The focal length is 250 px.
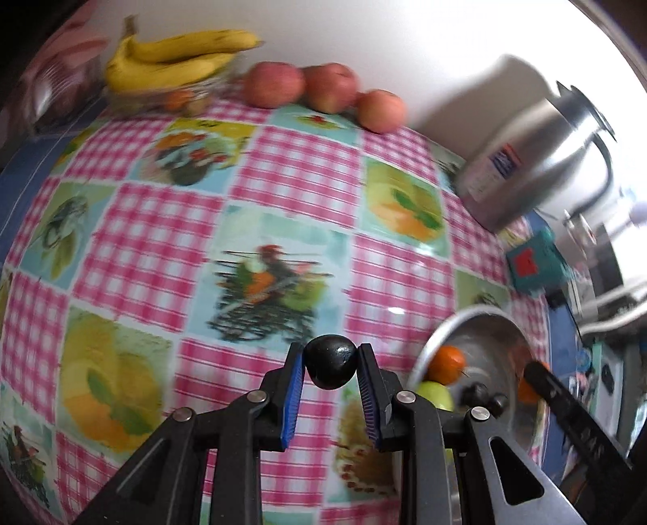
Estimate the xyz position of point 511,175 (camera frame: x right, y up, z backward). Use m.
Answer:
(0.233, 0.138, -0.229)

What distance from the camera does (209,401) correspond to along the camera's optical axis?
14.7cm

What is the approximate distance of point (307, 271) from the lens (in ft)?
0.662

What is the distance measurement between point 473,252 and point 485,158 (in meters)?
0.134

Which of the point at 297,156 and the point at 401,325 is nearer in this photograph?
the point at 401,325

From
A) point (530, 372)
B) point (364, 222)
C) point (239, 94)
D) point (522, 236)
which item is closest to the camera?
point (530, 372)

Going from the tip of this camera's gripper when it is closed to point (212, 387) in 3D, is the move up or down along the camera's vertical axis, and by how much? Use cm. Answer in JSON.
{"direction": "down", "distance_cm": 3.8}

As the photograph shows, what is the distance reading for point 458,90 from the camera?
0.845ft

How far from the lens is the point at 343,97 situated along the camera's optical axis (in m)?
0.261

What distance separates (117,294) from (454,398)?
316 mm

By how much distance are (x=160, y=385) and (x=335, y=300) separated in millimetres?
154

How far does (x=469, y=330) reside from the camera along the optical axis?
0.219 meters

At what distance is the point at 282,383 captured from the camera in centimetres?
8.1

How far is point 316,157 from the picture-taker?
246 millimetres

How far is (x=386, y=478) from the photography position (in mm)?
160

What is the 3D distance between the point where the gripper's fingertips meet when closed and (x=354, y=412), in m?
0.082

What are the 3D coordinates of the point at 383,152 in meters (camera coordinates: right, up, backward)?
(0.073, 0.173, -0.288)

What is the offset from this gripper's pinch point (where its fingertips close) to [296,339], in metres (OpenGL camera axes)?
(-0.023, -0.007, -0.051)

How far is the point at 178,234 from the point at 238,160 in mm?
99

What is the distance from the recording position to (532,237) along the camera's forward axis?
0.848 ft

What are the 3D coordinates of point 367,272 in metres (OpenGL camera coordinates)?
(0.035, 0.010, -0.218)

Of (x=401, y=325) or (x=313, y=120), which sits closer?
(x=401, y=325)

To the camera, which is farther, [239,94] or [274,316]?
[239,94]

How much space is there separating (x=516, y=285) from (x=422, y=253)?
18.8cm

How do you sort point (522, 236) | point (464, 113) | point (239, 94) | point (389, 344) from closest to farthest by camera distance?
point (389, 344), point (239, 94), point (464, 113), point (522, 236)

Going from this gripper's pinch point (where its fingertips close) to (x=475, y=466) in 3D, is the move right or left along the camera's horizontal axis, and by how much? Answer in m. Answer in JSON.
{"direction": "right", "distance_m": 0.040}

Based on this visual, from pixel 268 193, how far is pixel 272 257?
2.56 inches
